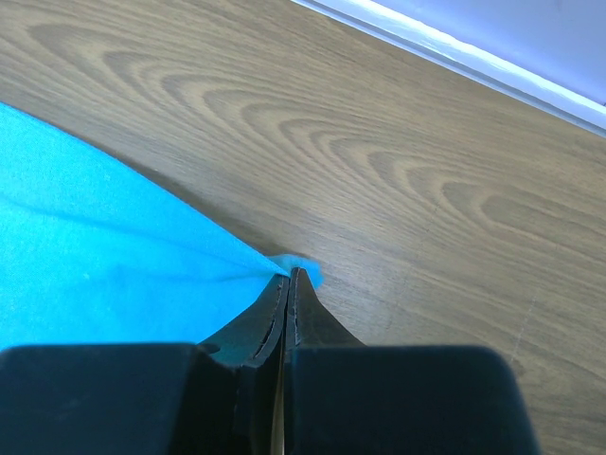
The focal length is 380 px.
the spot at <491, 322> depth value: 19.2 centimeters
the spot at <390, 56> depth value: 19.5 centimeters
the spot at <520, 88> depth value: 20.2 centimeters
